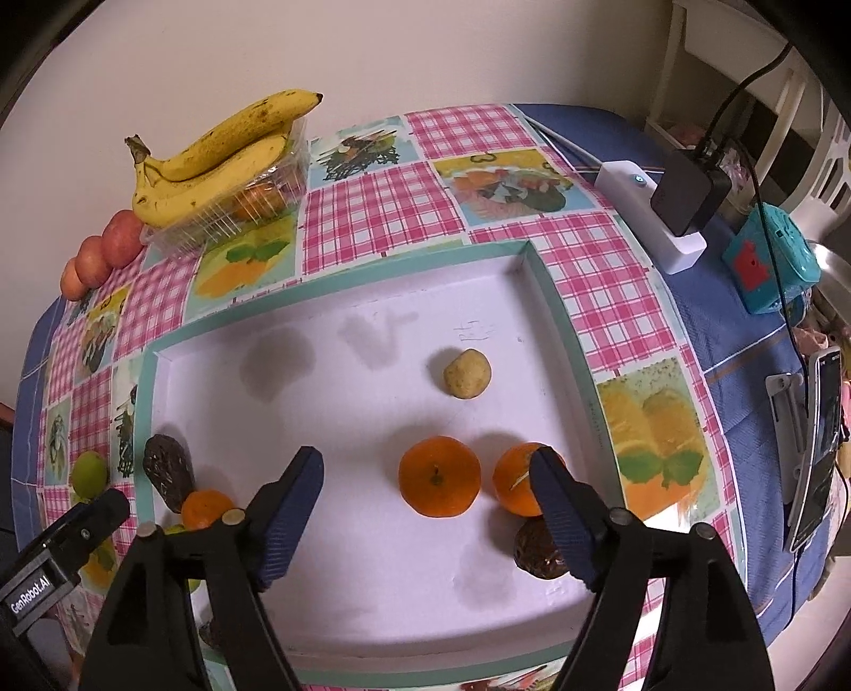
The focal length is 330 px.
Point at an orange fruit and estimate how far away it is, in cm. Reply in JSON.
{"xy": [439, 471], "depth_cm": 13.5}
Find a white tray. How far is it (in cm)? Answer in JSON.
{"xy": [385, 589], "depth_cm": 14.5}
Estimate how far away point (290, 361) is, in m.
0.197
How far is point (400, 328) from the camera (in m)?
0.197
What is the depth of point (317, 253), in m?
0.226
